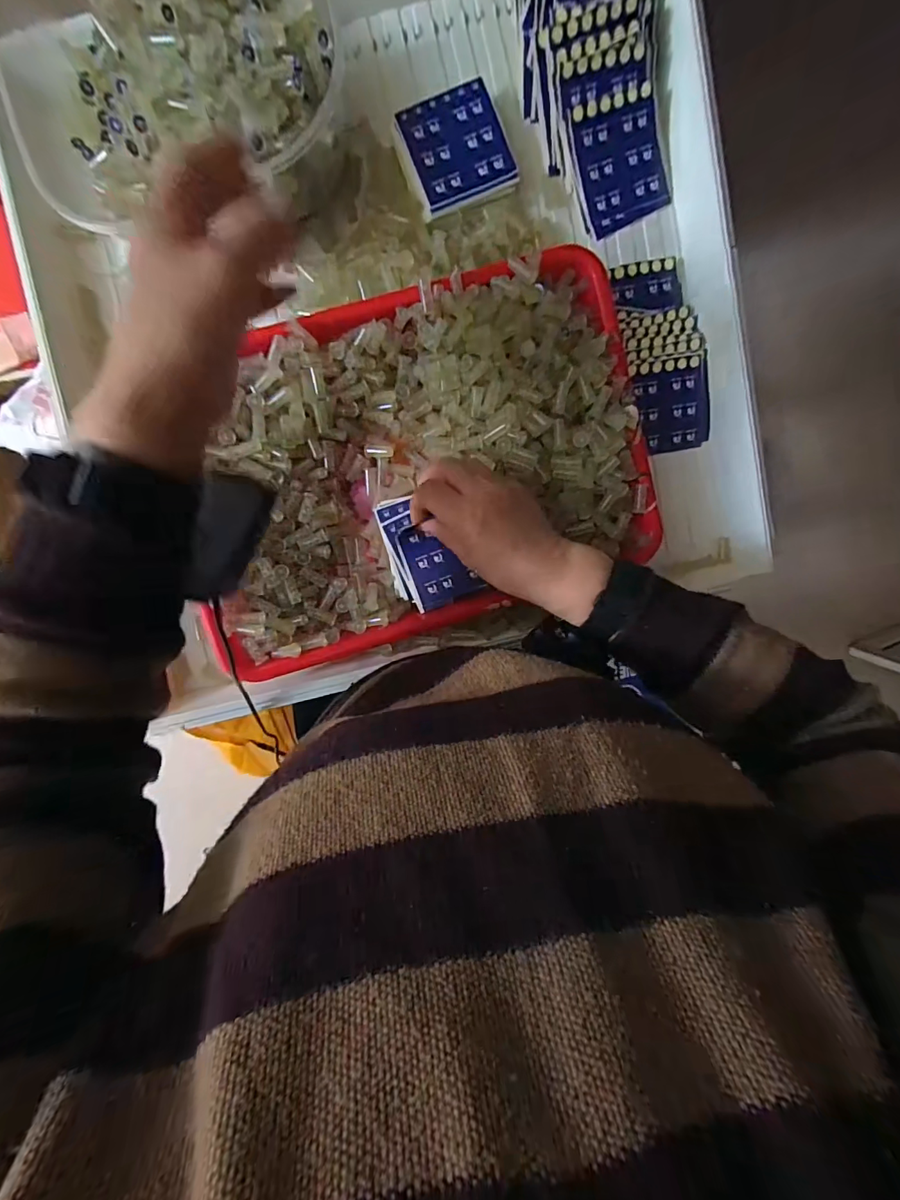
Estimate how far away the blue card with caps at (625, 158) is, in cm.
39.5
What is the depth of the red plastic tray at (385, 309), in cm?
37.9
